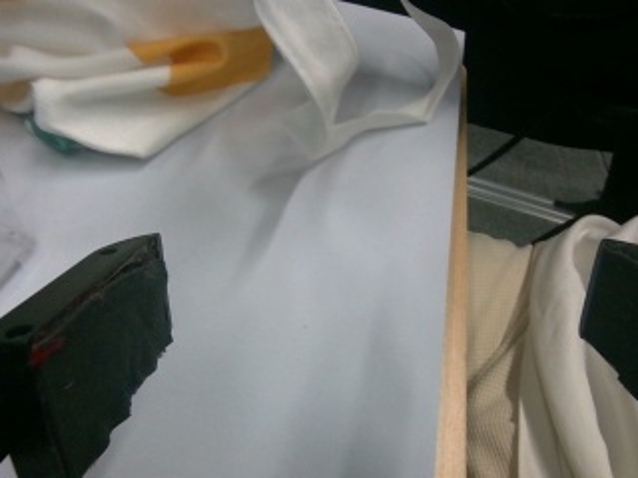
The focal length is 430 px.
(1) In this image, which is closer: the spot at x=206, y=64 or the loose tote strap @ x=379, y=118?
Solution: Between the spot at x=206, y=64 and the loose tote strap @ x=379, y=118, the one that comes first in depth is the spot at x=206, y=64.
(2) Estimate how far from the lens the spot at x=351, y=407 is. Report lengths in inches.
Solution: The distance from the camera to the spot at x=351, y=407 is 6.4 inches.
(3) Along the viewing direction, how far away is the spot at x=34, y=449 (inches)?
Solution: Along the camera's viewing axis, the spot at x=34, y=449 is 2.4 inches out.
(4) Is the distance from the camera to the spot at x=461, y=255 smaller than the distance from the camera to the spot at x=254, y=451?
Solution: Nope
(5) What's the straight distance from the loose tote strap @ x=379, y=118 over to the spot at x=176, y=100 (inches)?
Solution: The segment joining the loose tote strap @ x=379, y=118 and the spot at x=176, y=100 has a length of 4.9 inches.
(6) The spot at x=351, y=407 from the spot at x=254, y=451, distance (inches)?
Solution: The spot at x=351, y=407 and the spot at x=254, y=451 are 1.5 inches apart.
